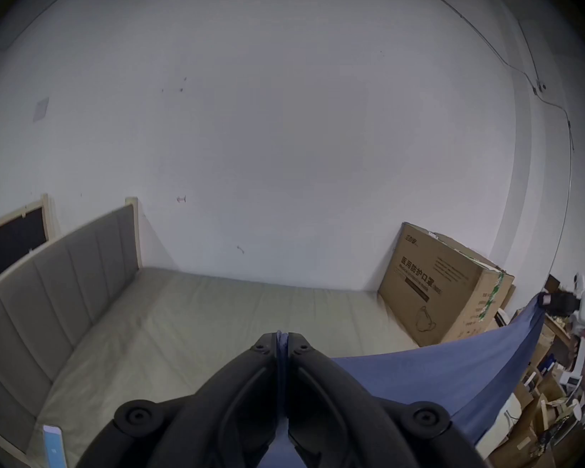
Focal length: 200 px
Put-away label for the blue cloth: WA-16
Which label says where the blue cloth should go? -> WA-16
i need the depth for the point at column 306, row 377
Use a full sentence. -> The distance between the lens and the point at column 306, row 377 is 2.6 inches.
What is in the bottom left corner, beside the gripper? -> It is a phone-like object with a blue face and white edges.
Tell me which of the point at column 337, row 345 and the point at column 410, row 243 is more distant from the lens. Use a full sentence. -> Depth comparison of the point at column 337, row 345 and the point at column 410, row 243: the farther is the point at column 410, row 243.
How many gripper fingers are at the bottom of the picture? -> Two
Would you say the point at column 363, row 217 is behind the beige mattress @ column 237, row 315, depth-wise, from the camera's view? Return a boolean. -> true
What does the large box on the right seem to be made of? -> Brown cardboard
